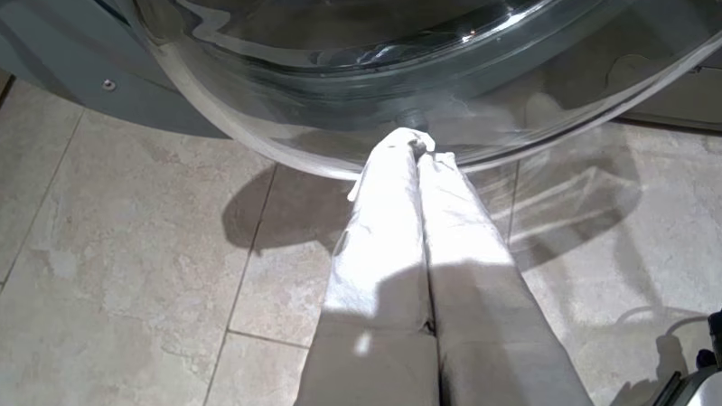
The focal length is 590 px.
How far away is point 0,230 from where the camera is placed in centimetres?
84.5

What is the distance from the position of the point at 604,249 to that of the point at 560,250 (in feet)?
0.17

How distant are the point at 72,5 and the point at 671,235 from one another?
70.6 cm

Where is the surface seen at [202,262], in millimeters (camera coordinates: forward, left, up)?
(790, 212, -80)

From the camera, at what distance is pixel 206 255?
793 millimetres

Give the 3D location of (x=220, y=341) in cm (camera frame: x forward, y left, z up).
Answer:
(74.7, 17.9, -17.4)

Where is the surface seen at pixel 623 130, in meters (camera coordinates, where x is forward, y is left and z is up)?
(0.798, -0.355, 0.098)

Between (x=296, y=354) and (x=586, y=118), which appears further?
(x=296, y=354)

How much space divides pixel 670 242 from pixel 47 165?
87.1 cm

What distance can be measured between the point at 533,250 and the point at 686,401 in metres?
0.32

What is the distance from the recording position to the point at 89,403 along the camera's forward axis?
29.01 inches

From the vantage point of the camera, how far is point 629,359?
687 millimetres

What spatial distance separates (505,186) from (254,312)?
366 millimetres

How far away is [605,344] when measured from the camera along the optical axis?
696mm

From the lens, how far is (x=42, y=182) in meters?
0.87

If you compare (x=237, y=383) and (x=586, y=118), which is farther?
(x=237, y=383)

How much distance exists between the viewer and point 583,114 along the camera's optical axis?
0.34 m

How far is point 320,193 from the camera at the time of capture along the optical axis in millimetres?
817

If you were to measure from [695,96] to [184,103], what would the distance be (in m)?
0.61

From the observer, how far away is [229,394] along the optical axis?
2.362 feet
